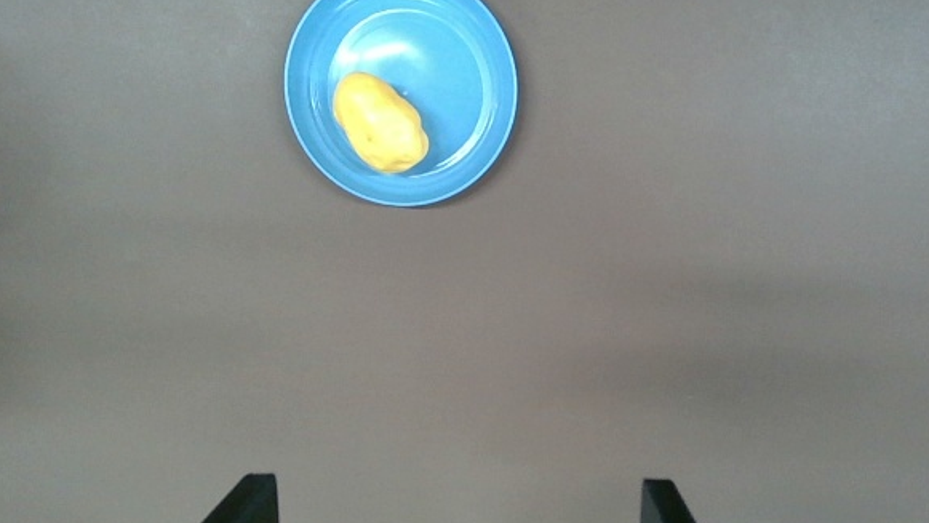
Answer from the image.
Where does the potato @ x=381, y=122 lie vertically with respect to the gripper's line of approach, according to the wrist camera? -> Roughly 0.136 m up.
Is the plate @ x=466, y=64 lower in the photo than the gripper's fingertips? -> No.
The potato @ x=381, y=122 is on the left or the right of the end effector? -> Left, I think.
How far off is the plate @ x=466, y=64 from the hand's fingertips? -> The gap is 0.445 m.
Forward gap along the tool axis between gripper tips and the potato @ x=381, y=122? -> 0.362 m in the pointing direction.
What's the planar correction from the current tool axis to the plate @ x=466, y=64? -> Shift 0.020 m left and 0.190 m up.
